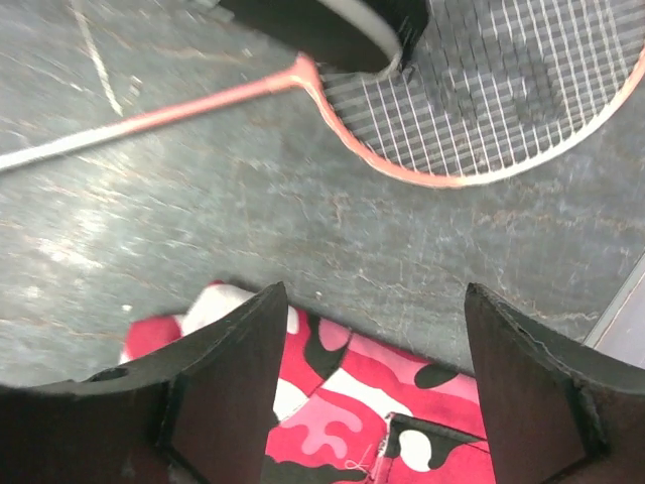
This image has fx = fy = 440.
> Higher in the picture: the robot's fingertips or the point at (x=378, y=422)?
the robot's fingertips
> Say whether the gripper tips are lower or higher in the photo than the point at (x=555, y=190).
lower
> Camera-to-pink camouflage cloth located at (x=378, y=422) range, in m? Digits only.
0.283
